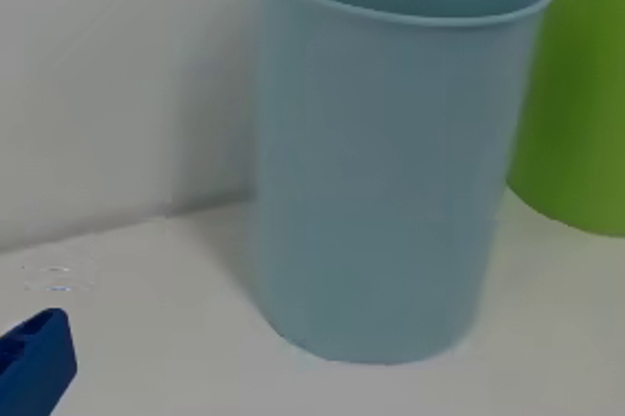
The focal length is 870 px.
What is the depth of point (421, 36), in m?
0.407
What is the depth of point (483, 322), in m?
0.557
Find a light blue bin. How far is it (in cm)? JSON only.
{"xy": [384, 148], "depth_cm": 43.7}
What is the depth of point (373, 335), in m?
0.499
